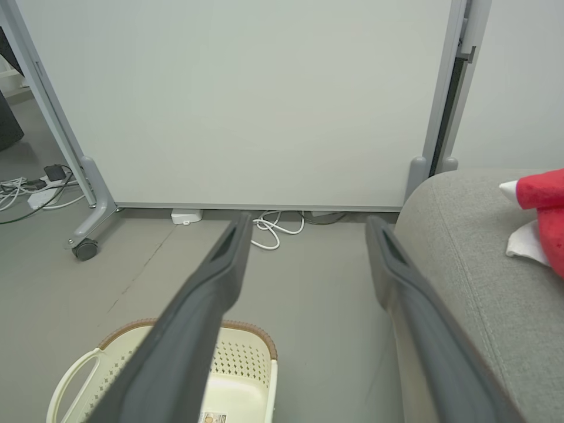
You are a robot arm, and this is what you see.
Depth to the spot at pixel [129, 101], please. Somewhere near 75.5 cm.
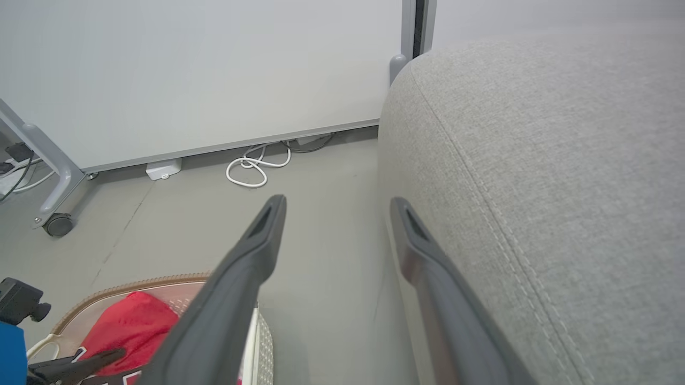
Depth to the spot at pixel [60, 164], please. Somewhere near 69.2 cm.
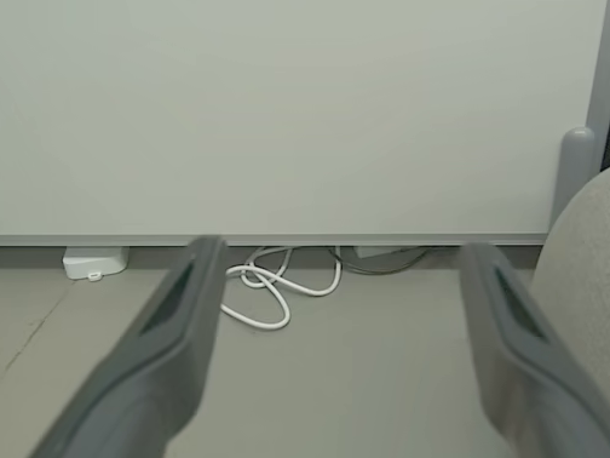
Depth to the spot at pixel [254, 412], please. Somewhere near 70.4 cm.
